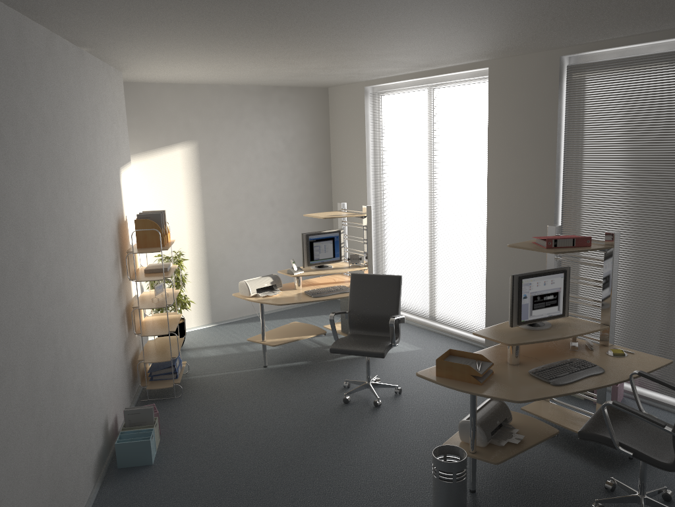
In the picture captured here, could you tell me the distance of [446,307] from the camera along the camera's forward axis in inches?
270

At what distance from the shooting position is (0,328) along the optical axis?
2.68 m

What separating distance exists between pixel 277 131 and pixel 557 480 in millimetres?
5405

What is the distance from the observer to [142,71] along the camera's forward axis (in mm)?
5691

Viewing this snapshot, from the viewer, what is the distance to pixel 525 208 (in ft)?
18.6

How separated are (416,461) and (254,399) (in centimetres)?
173

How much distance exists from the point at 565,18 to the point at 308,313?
198 inches

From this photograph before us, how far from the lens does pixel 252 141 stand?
7.49 meters

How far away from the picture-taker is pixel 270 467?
4150mm

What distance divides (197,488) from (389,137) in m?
4.76

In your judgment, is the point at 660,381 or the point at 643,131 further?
the point at 643,131

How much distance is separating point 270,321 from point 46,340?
14.6 ft

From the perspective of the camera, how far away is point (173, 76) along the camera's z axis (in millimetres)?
6200

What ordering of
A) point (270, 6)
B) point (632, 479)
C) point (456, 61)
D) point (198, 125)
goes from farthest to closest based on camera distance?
point (198, 125) → point (456, 61) → point (632, 479) → point (270, 6)

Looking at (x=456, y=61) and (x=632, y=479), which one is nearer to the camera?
(x=632, y=479)

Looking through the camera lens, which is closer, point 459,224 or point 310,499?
point 310,499

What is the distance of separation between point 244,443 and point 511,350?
2.13m

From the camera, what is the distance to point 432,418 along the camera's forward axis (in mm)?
4804

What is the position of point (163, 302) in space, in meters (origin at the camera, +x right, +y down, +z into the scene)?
(-1.58, 0.44, 5.29)

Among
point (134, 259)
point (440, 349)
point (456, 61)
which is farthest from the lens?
point (440, 349)

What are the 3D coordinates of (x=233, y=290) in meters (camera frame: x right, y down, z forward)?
(-1.36, 0.48, 7.61)

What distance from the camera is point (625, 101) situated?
15.8 feet

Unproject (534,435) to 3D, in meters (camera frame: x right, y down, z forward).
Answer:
(1.32, 1.22, 3.91)
